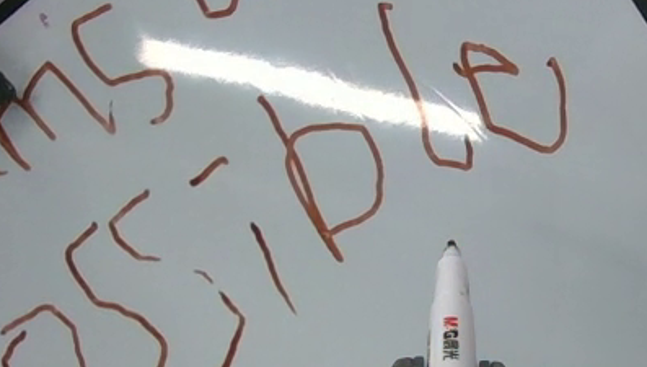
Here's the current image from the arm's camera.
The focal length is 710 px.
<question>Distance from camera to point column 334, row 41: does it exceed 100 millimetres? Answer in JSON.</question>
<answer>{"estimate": true}</answer>
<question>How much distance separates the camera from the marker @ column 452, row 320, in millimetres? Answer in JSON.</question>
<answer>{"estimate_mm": 143}</answer>
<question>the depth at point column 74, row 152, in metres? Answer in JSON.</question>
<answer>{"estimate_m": 0.319}</answer>
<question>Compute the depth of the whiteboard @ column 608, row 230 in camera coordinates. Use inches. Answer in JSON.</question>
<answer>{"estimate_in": 10.3}</answer>
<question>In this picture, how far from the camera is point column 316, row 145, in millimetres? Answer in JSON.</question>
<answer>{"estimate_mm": 292}</answer>
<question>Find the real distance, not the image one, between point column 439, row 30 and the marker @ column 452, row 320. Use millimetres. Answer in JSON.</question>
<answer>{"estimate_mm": 159}</answer>
